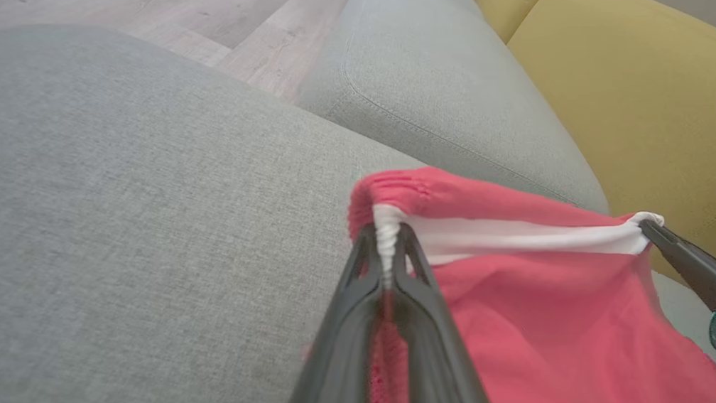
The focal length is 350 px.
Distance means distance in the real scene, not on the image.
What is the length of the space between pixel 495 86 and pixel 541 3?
0.896 m

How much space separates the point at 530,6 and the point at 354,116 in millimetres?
1305

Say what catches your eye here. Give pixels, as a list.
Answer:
- garment (555, 330)

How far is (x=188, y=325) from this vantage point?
14.1cm

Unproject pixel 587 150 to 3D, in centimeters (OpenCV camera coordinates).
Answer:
(52.0, -11.7, 74.4)

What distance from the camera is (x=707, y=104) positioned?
0.527m

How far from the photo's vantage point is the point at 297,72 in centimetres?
113.3

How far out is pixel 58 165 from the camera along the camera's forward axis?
0.171 m

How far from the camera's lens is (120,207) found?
0.550ft

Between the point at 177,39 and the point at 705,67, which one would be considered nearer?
the point at 705,67

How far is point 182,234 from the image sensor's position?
6.68 inches

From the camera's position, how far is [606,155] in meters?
0.688

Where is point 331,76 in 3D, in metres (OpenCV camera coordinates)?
(-0.037, -0.178, 0.498)

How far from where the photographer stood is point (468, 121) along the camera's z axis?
503 millimetres

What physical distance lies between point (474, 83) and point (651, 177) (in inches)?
14.44

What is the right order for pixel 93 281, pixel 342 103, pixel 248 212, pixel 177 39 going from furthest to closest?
1. pixel 177 39
2. pixel 342 103
3. pixel 248 212
4. pixel 93 281

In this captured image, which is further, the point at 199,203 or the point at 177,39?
the point at 177,39

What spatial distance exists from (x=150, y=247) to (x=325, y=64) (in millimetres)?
448
